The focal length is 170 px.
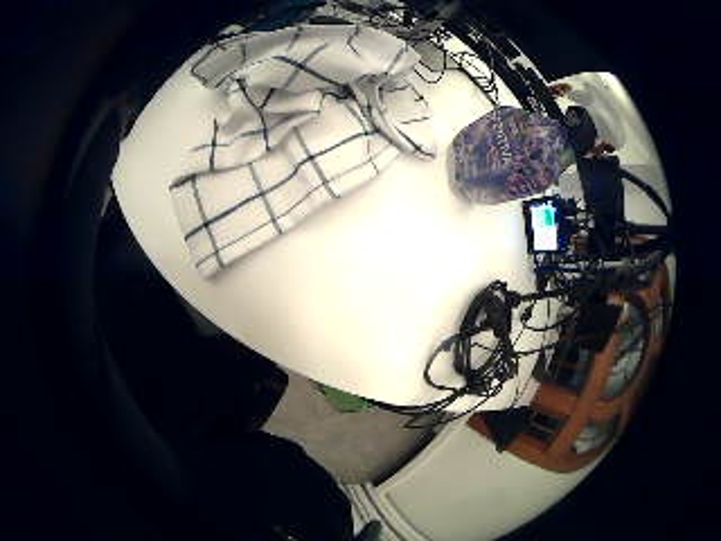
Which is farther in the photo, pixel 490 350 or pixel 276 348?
pixel 490 350

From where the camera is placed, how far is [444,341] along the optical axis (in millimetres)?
177

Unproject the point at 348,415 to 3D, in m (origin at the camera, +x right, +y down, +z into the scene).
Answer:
(-0.129, 1.129, 0.948)

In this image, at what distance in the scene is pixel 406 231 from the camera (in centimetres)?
17.7

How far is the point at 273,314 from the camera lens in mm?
128

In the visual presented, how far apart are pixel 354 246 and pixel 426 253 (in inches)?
3.37

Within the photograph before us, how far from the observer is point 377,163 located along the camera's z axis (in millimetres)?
151

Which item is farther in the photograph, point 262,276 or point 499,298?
point 499,298

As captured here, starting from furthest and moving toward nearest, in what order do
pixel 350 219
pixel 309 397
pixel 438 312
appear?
pixel 309 397 → pixel 438 312 → pixel 350 219

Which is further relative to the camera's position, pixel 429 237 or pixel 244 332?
pixel 429 237

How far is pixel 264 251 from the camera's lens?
0.13 metres

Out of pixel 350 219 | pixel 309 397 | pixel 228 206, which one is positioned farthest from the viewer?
pixel 309 397

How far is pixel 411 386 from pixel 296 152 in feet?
0.91

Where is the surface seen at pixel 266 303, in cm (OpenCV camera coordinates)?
(-8.2, 3.5, 12.6)

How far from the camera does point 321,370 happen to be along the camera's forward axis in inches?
5.51

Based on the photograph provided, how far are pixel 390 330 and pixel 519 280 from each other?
13.22 inches

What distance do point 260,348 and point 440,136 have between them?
0.34 m

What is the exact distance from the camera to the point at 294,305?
134 mm

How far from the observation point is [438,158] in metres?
0.20

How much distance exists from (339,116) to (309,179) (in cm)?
6.6

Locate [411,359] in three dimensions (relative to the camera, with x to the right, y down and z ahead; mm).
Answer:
(53, 115, 177)

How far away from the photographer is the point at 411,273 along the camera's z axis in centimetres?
17.8

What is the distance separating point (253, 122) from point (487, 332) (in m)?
0.43
